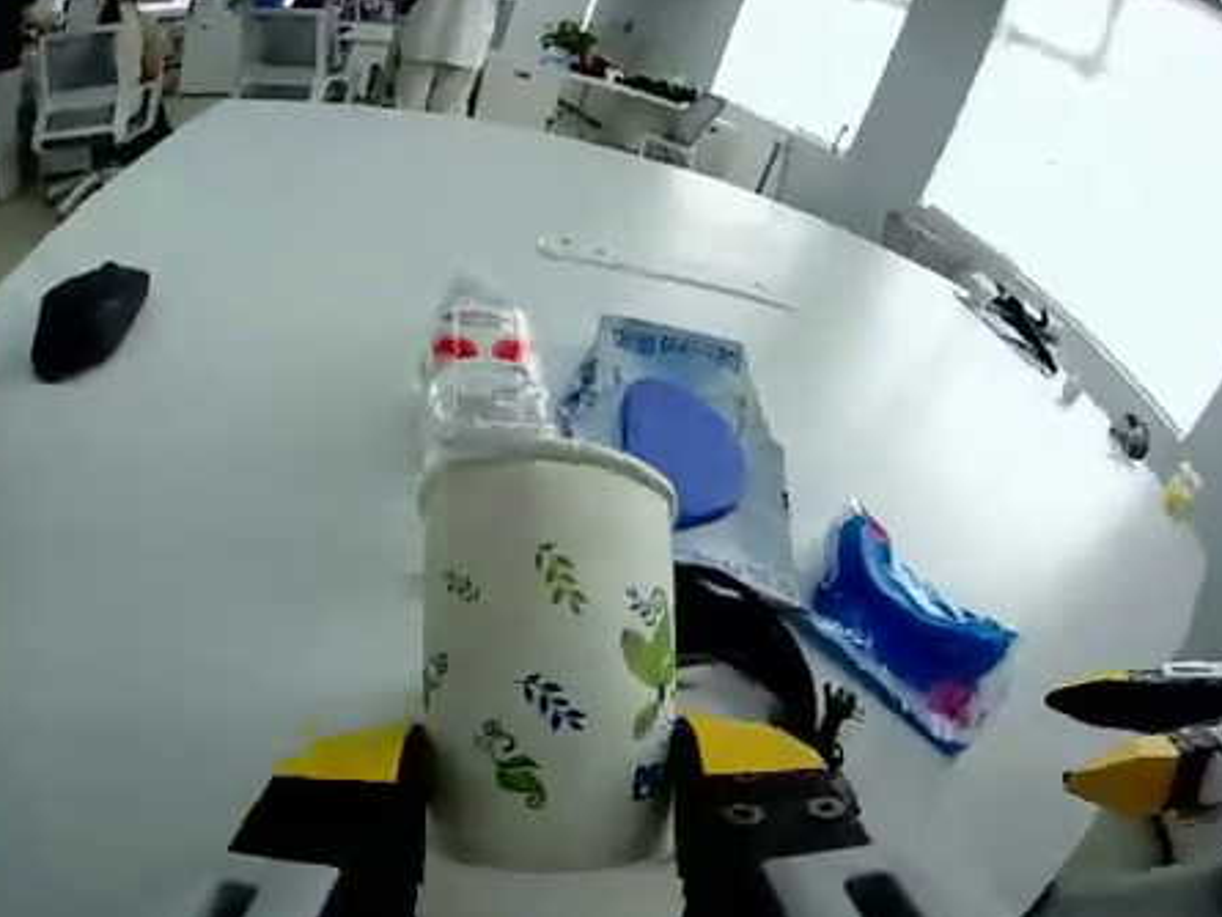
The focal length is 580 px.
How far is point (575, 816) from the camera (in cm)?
9.0
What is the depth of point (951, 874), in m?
0.16
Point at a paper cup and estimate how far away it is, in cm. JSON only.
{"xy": [550, 580], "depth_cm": 10.2}
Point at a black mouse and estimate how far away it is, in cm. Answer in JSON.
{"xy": [86, 319], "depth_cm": 22.9}
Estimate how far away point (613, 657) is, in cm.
10.1
